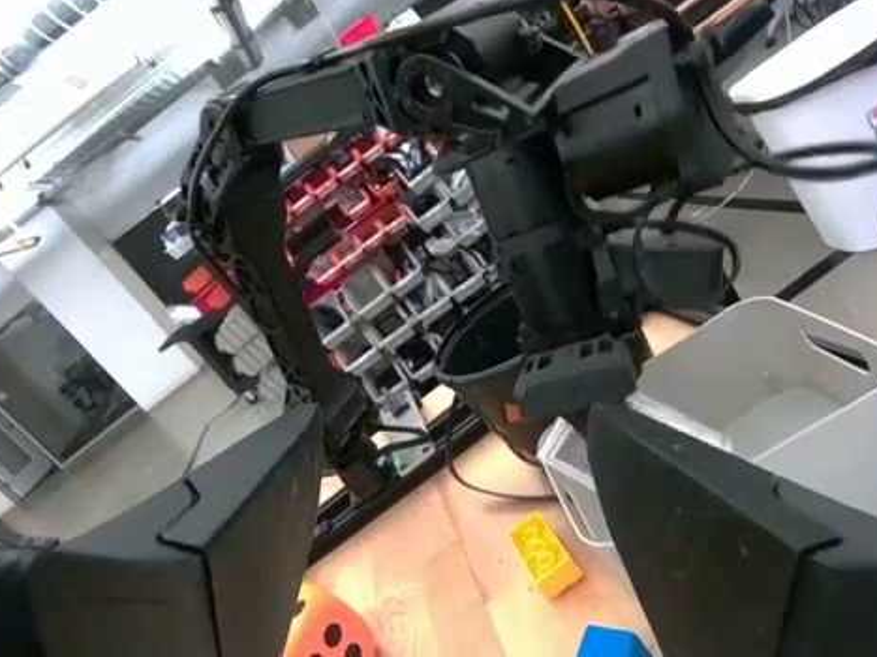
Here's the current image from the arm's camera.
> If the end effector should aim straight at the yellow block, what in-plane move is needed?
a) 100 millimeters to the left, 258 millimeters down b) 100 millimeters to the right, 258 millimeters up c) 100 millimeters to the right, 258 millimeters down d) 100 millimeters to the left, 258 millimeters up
c)
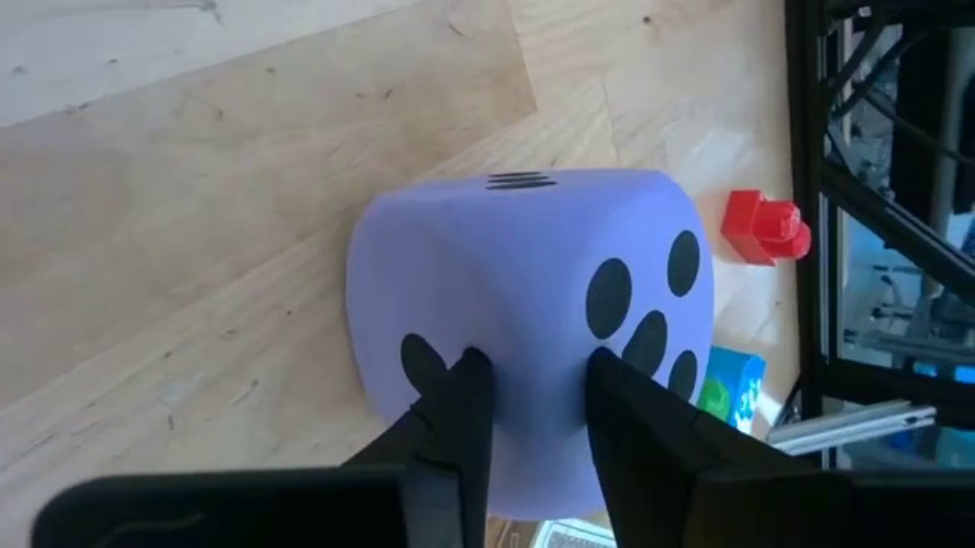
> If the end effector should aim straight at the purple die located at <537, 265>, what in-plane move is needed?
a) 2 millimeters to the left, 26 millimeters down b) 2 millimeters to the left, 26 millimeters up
b)
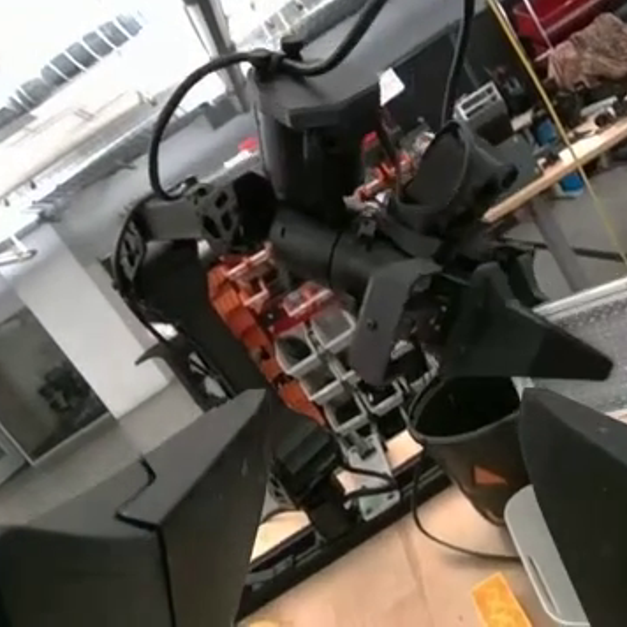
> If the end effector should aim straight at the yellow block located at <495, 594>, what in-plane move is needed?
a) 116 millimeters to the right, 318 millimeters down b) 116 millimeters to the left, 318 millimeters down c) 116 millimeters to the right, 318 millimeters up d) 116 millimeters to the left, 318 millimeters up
a)
